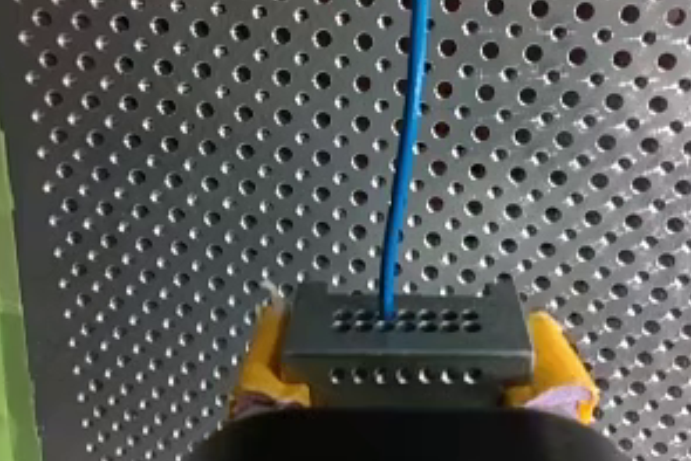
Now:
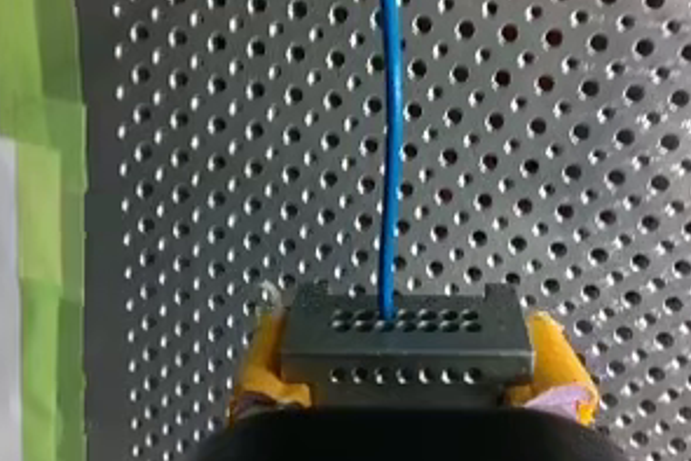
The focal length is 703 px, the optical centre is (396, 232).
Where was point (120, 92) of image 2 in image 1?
[36, 115]
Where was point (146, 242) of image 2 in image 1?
[77, 254]
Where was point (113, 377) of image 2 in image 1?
[59, 382]
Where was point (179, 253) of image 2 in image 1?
[109, 263]
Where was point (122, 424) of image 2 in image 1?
[75, 424]
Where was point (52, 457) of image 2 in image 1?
[10, 459]
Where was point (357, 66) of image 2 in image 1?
[260, 80]
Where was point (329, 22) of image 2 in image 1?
[229, 40]
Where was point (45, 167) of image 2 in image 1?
out of view
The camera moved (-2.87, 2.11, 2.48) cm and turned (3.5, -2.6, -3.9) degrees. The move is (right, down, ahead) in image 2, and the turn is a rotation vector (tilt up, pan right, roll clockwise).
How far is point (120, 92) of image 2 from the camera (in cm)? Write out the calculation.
Same point in image 1: (36, 115)
Lens distortion: small
With the camera's turn undone = (36, 115) rotated by (-3.5, 2.6, 3.9) degrees = (85, 138)
Shift in y = 138 - 92 = 46 px
Pixels from centre = 138 - 232 = -94 px
Depth = (focal length * move down - pixels from centre * move ahead) / shift = (703 * 2.11 - (-94) * 2.48) / 46 = (1483.33 - (-233.12)) / 46 = 1716.45 / 46 = 37.3 cm
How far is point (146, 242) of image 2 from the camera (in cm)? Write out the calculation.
Same point in image 1: (77, 254)
Lens distortion: small
With the camera's turn undone = (77, 254) rotated by (-3.5, 2.6, 3.9) degrees = (112, 276)
Shift in x = 112 - 146 = -34 px
Pixels from centre = 112 - 396 = -284 px
Depth = (focal length * move right - pixels from centre * move ahead) / shift = (703 * (-2.87) - (-284) * 2.48) / (-34) = (-2017.61 - (-704.32)) / (-34) = -1313.29 / (-34) = 38.6 cm
